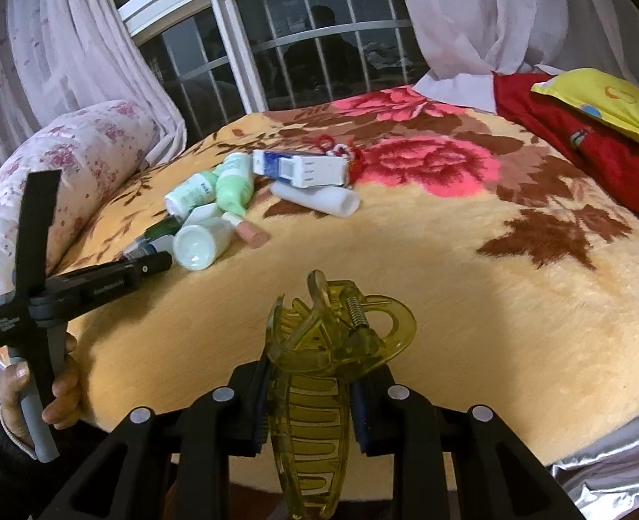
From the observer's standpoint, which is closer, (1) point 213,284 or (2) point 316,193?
(1) point 213,284

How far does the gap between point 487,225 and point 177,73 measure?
93.2cm

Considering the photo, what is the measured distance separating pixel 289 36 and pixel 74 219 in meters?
0.70

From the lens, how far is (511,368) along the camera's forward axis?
0.325 feet

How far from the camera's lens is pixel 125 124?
1.778ft

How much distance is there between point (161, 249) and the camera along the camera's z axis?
286mm

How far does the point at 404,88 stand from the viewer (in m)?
0.55

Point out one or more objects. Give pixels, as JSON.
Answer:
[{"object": "yellow cushion", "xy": [610, 104]}, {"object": "barred window", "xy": [310, 58]}, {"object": "red cloth", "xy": [582, 149]}]

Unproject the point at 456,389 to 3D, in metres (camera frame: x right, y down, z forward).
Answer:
(0.060, 0.056, 0.103)

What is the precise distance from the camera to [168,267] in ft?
0.72

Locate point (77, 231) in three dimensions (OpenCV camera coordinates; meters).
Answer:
(-0.528, -0.070, 0.440)

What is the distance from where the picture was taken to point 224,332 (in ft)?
0.52

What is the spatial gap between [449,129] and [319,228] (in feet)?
1.04

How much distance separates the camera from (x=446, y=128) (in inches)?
15.91

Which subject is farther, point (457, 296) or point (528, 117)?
point (528, 117)

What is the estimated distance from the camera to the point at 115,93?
1.795 feet

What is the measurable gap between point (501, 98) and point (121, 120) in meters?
0.89

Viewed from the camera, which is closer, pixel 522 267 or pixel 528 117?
pixel 522 267
